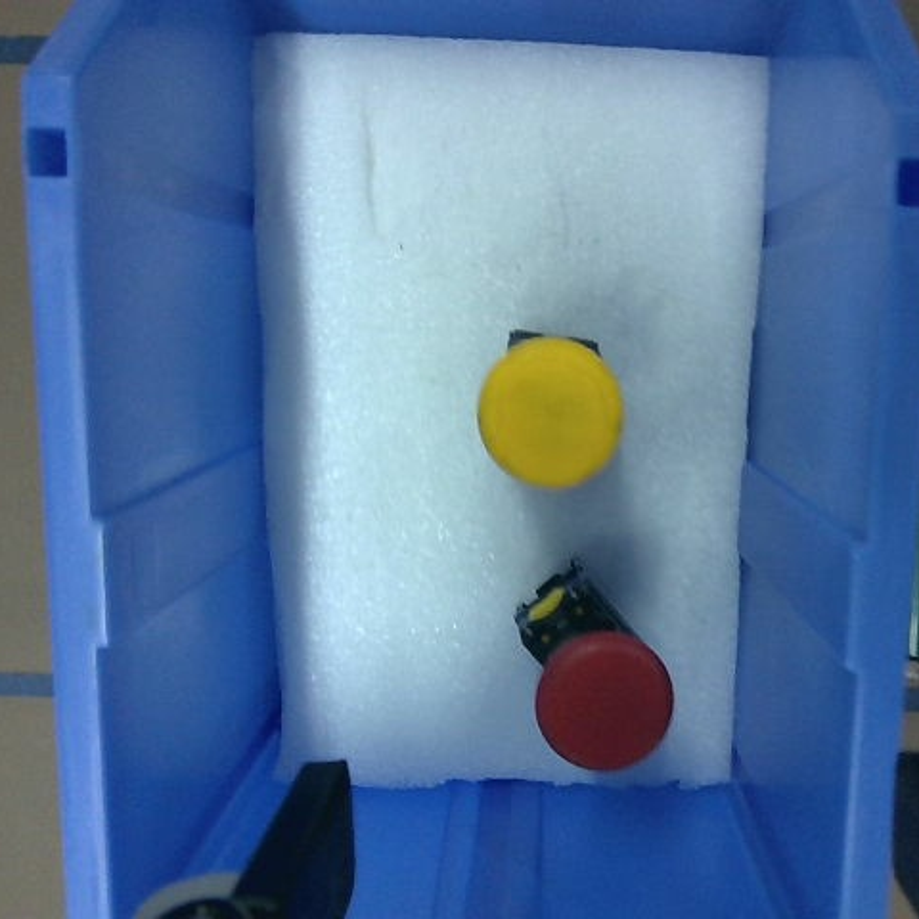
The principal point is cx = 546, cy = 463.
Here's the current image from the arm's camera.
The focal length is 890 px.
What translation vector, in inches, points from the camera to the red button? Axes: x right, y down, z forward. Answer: (0.6, 2.6, 9.4)
